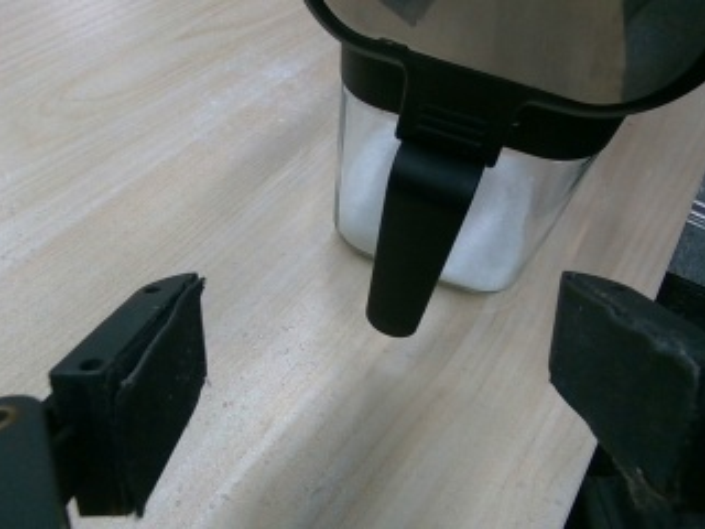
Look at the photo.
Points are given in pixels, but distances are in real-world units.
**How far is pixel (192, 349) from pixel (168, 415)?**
Approximately 1.4 centimeters.

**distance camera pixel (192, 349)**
Approximately 9.0 centimeters.

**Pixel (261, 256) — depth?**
Approximately 17.8 centimeters.

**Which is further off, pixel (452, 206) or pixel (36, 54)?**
Pixel (36, 54).

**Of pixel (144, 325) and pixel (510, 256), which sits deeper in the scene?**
Pixel (510, 256).

